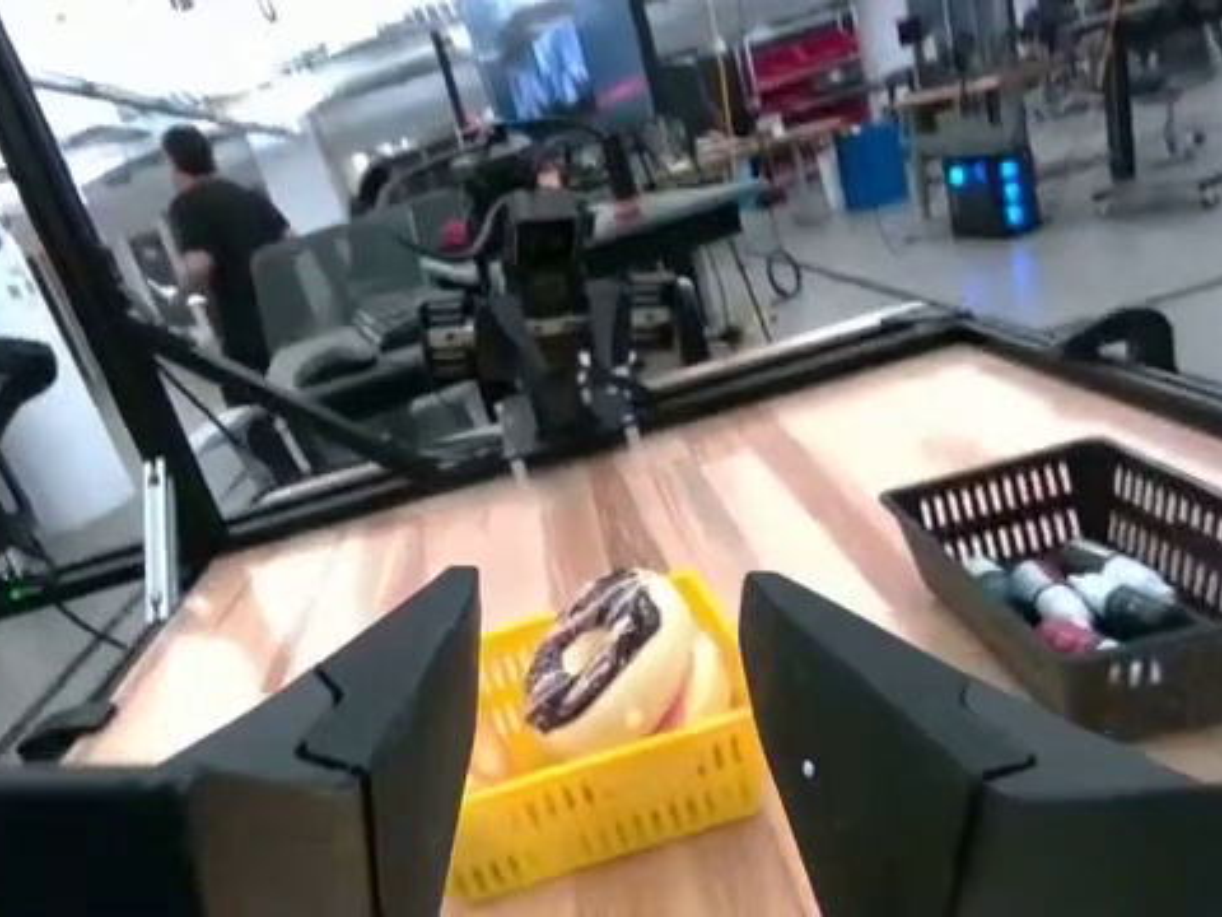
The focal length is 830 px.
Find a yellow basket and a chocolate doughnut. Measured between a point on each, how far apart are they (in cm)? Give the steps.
Yellow basket: at (589, 811), depth ≈ 30.1 cm
Chocolate doughnut: at (612, 661), depth ≈ 30.7 cm
Gap in the image plane ≈ 5.4 cm
Depth gap = 30.7 − 30.1 = 0.6 cm
Distance = √(gap in the image plane² + depth gap²) = √(5.4² + 0.6²) = 5.4 cm
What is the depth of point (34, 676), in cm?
72.2
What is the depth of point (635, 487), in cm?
66.0
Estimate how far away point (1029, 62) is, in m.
4.148
